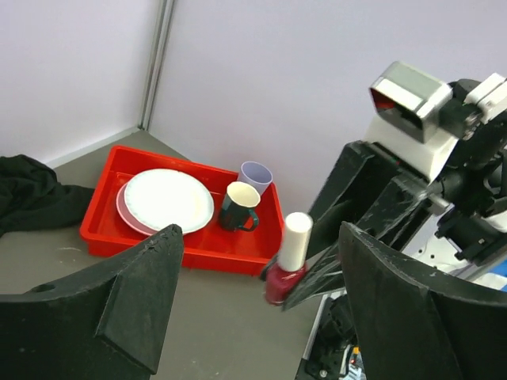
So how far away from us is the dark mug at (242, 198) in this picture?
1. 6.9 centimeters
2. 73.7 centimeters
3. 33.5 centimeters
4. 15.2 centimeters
2
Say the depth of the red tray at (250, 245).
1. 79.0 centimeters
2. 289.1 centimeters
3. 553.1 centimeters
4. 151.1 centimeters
1
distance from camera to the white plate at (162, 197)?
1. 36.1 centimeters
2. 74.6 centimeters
2
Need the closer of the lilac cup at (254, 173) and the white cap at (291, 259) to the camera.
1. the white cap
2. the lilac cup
1
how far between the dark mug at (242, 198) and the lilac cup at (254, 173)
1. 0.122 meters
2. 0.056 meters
1
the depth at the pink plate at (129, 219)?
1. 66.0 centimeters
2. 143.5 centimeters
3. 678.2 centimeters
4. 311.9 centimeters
1
